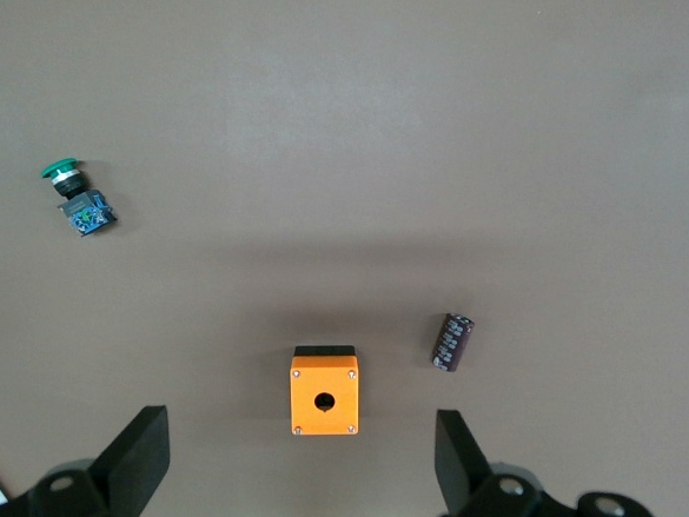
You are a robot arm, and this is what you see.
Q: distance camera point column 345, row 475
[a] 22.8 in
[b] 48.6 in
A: a
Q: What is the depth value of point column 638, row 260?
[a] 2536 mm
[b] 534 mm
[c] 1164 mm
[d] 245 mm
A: b
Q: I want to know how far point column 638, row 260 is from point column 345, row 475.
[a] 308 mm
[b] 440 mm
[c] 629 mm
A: b
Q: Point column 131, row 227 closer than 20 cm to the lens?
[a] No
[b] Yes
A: a
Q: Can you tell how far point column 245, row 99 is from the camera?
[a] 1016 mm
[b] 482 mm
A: b
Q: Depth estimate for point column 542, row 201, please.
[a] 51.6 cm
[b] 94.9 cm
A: a
